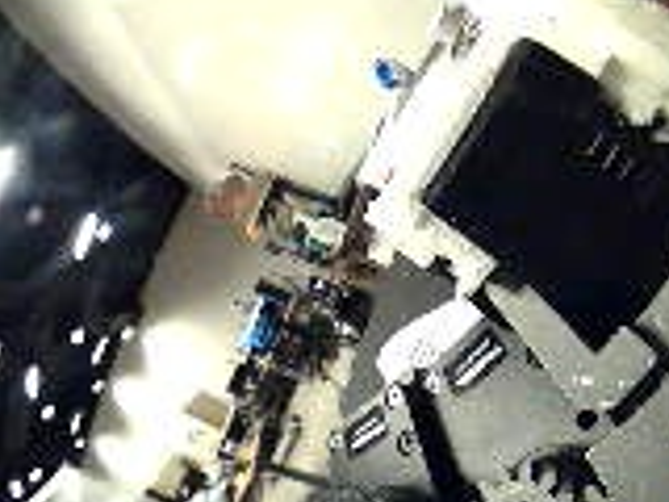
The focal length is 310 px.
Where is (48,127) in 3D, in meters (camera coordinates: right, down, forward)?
(-3.583, -1.314, 2.822)

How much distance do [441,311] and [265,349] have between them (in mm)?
5046

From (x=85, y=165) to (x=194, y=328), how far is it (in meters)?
3.520

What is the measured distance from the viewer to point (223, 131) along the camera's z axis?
1937 millimetres

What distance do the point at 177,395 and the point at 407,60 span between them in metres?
6.566

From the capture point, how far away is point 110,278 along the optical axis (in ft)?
16.509

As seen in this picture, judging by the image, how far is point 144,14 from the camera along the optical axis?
971mm

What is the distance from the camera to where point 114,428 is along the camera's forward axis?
5239mm

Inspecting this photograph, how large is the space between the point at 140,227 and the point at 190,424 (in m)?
3.801

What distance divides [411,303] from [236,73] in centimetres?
119.3

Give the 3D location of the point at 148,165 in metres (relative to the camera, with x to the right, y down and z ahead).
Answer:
(-3.382, -1.418, 5.049)

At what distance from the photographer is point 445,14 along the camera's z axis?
0.406 metres

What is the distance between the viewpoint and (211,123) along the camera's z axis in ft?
6.180

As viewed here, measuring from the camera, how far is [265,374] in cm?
519.0

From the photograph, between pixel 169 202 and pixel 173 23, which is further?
pixel 169 202

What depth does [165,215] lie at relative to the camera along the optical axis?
19.947 feet

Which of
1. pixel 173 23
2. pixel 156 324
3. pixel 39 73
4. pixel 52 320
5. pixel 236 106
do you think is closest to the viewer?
pixel 173 23

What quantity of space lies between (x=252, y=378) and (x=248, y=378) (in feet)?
0.249

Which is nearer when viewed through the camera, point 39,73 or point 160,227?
point 39,73

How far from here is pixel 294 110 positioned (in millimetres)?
1356

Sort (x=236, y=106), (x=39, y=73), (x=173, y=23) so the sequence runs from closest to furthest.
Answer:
(x=173, y=23)
(x=236, y=106)
(x=39, y=73)

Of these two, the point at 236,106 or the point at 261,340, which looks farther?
the point at 261,340

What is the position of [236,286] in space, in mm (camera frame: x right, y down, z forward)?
(-1863, 728, 6014)
